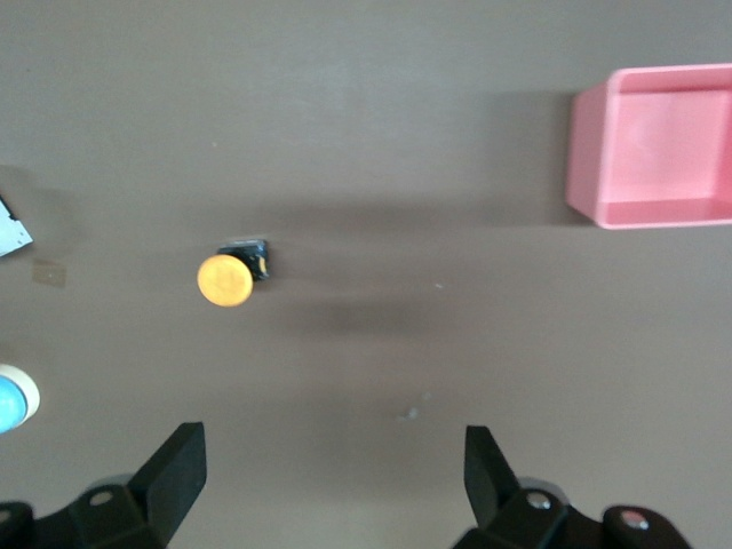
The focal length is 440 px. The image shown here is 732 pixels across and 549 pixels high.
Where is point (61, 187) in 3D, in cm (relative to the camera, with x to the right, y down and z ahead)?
(-26.5, -7.7, 37.7)

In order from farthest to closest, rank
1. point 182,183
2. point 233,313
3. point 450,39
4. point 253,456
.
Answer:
1. point 253,456
2. point 233,313
3. point 182,183
4. point 450,39

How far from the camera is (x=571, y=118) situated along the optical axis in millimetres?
370

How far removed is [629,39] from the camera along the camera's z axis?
1.164 ft

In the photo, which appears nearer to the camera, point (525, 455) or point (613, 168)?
point (613, 168)

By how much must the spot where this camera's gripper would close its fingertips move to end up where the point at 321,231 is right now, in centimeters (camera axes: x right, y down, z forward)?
(-3.1, -9.9, 22.8)

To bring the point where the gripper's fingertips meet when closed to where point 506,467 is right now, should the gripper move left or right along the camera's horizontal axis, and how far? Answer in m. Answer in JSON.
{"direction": "right", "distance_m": 0.048}

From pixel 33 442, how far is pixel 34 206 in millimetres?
242

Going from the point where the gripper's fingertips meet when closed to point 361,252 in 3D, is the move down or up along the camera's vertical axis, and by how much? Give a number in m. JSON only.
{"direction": "up", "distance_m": 0.081}

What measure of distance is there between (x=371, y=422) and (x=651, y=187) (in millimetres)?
339

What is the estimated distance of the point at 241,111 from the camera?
36.4 cm

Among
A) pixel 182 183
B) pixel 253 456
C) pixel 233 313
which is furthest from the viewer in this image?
pixel 253 456

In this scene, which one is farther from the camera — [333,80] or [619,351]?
[619,351]

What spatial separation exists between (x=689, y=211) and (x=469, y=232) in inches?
7.06

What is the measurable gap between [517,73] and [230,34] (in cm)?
23.3

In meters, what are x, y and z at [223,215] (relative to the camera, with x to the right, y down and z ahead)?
(-0.127, -0.053, 0.387)

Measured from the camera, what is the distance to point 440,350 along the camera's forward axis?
1.393ft

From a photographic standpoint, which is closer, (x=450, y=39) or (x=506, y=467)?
(x=506, y=467)

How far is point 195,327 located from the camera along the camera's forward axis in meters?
0.414

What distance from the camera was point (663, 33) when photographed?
1.162ft

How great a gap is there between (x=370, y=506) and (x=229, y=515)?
152 mm

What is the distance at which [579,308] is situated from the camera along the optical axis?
416mm

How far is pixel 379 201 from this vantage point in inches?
15.20

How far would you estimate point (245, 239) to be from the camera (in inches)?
15.45

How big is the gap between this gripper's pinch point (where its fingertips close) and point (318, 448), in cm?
31.3

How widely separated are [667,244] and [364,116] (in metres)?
0.298

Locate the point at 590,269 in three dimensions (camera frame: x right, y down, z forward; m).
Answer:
(0.204, -0.006, 0.406)
